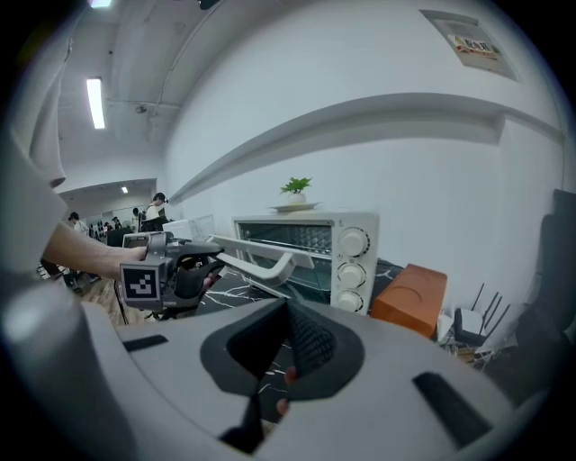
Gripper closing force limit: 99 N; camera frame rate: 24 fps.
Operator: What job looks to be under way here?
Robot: Someone seems to be using a hand-held gripper to open or close the door of a toaster oven.
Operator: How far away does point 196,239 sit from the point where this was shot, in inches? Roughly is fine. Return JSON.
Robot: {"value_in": 41}
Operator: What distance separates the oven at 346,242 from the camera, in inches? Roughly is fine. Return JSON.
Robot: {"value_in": 8}
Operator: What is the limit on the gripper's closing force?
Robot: The gripper's closing force limit is 99 N.
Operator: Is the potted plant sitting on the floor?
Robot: No, the potted plant is on top of the white appliance.
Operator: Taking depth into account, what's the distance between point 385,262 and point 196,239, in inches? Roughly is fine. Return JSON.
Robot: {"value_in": 53}
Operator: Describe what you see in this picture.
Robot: A wide-angle view from a gripper shows a white countertop oven with a small plant on top, an orange-brown box beside it, a router with several antennas, and a hand holding another gripper, with people in the background.
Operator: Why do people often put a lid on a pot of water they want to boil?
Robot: A lid keeps the heat in, so the water boils faster.
